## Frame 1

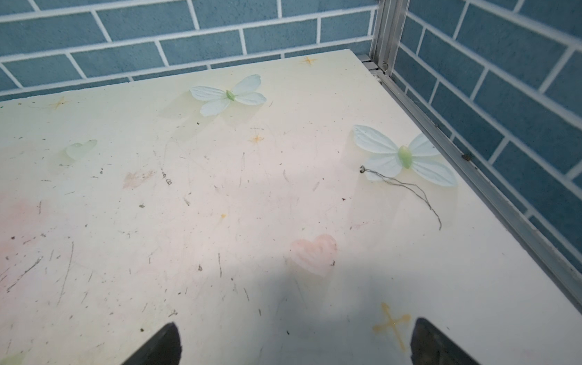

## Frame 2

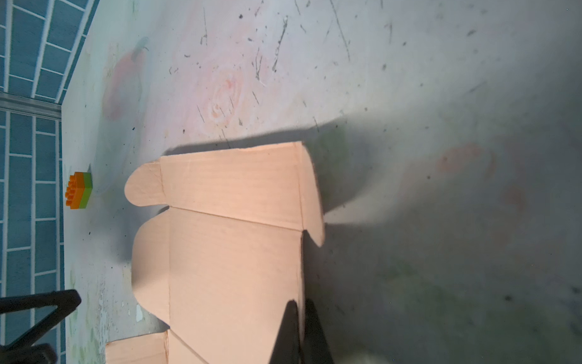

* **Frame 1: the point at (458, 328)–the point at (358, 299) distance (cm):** 6.3
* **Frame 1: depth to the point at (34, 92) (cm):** 38.0
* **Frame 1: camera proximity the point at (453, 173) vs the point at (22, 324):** point at (22, 324)
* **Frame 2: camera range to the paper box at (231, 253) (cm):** 13.3
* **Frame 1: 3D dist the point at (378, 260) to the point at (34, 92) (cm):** 54.4
